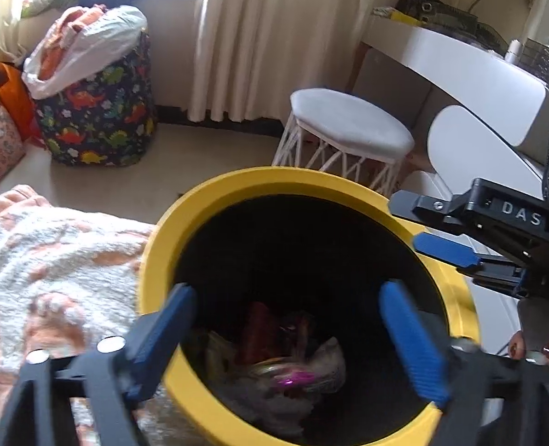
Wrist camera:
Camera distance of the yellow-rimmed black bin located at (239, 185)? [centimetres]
It's about 25.1 centimetres away.
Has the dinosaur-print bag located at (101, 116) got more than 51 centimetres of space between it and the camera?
yep
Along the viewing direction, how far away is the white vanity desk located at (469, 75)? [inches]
Looks like 17.8 inches.
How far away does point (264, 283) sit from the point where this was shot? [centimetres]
35.2 centimetres from the camera.
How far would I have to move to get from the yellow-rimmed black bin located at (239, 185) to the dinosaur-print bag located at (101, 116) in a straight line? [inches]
It comes to 33.8 inches.
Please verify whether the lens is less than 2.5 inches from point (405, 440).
nope
